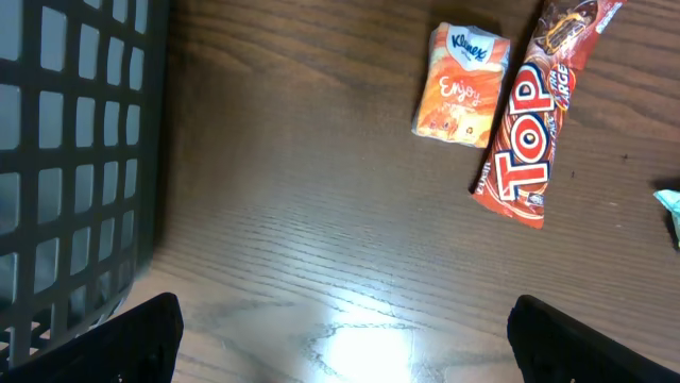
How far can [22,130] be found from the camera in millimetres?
147

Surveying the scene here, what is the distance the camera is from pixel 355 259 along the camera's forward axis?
0.284 meters

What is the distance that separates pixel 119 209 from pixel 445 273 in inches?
9.59

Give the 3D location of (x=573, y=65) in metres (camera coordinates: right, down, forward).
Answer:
(0.159, -0.088, 0.236)

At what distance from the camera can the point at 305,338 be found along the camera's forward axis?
0.299 m

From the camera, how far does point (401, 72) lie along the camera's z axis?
0.855 ft

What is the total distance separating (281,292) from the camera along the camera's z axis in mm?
294

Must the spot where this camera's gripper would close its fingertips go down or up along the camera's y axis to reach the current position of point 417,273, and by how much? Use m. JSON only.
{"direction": "down", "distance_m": 0.033}

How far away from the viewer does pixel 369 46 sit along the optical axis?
260mm

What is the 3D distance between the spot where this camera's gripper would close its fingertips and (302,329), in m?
0.222

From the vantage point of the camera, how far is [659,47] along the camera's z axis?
0.798 feet

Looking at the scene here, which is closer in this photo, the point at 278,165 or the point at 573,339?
the point at 573,339

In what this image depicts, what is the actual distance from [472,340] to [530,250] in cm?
8.9

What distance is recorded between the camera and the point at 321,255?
287 millimetres

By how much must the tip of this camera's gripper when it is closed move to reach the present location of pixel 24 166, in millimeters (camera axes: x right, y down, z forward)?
(-139, -45, 55)

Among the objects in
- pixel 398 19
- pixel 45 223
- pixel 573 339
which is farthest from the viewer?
pixel 398 19

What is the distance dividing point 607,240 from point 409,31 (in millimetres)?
221

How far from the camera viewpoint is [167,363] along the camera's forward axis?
9.3 centimetres

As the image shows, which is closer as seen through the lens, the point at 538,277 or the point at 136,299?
the point at 538,277

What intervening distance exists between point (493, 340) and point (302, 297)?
163mm

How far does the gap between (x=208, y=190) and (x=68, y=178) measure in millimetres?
115

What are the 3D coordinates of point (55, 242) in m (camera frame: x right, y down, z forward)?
(-0.147, 0.025, 0.175)

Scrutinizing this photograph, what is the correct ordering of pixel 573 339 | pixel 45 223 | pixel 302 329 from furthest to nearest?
pixel 302 329, pixel 45 223, pixel 573 339

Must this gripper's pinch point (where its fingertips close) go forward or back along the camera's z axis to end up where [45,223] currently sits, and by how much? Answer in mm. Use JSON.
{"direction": "forward", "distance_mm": 71}

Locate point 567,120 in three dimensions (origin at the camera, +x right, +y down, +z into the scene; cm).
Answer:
(16.8, -5.3, 25.5)

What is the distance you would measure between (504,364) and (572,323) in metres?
0.255

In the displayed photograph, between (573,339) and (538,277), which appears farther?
(538,277)
